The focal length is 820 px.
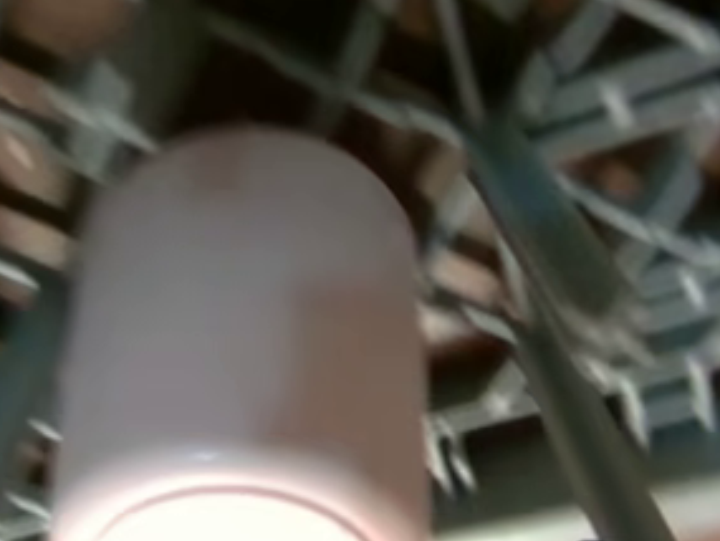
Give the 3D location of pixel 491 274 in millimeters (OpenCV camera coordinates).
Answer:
(32, 1, 217)

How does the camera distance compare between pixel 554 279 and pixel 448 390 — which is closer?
pixel 554 279

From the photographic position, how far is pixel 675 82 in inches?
7.34

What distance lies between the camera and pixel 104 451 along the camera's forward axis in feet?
0.405

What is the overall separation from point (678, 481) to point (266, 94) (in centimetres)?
14.1

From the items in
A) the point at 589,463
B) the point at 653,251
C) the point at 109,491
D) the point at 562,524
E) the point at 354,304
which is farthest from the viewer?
the point at 562,524

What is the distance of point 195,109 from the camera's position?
0.192m

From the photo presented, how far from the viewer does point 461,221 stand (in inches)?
8.10

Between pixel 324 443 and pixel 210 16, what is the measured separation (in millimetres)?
102

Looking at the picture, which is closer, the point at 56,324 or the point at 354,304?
the point at 354,304

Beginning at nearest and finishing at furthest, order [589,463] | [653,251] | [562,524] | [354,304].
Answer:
[354,304], [589,463], [653,251], [562,524]

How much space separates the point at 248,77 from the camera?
189 mm

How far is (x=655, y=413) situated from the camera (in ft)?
0.740

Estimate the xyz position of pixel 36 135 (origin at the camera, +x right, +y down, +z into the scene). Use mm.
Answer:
(-77, -33, 189)

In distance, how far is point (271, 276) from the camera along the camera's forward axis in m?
0.140

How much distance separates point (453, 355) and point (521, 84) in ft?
0.249

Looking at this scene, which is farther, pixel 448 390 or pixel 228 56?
pixel 448 390

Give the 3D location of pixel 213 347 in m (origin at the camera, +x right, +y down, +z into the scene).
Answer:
(-0.024, 0.012, 0.130)

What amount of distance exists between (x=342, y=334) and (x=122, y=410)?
0.125 feet

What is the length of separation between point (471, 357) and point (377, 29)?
0.094m

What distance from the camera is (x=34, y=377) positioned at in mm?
161

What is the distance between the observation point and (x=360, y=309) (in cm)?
14.4

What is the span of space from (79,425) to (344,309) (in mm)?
49
